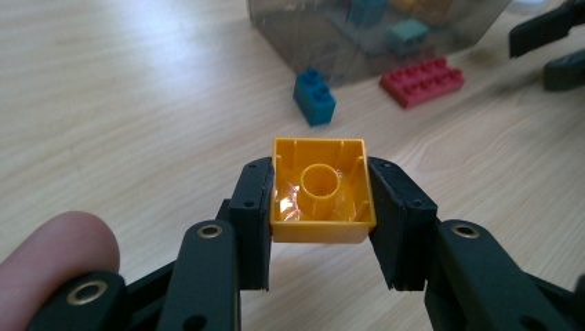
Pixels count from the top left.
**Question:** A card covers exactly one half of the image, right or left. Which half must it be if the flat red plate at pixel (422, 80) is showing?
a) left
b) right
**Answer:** a) left

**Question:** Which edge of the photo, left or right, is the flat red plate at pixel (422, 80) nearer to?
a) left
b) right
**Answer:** b) right

